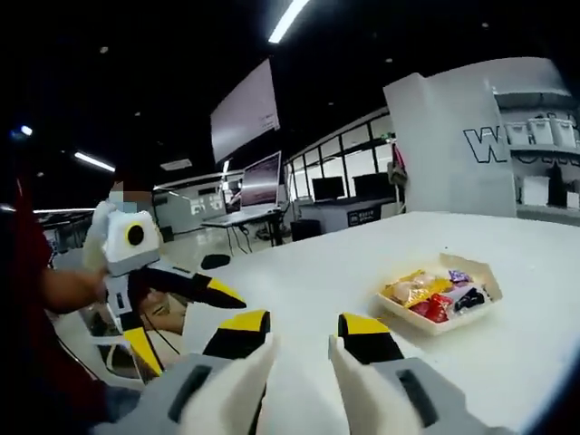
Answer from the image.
<question>Please tell me whether the spot at pixel (413, 134) or the spot at pixel (415, 306) is farther from the camera.</question>
<answer>The spot at pixel (413, 134)</answer>
<question>Along the viewing direction, how far away is the spot at pixel (354, 232)?</question>
<answer>75.0 centimeters</answer>
<question>How far into the scene is the spot at pixel (443, 141), counting from the camera?</question>
<answer>180.6 centimeters</answer>
<question>Judging from the image, how far is the spot at pixel (413, 134) from the spot at pixel (423, 144)?</question>
<answer>20.7 centimeters</answer>
<question>Guess how far the spot at pixel (234, 102) is from the lens.</question>
<answer>76.3 centimeters</answer>
<question>Tell me how far it is between the spot at pixel (234, 102) and the spot at pixel (415, 306).</question>
<answer>102.9 centimeters</answer>
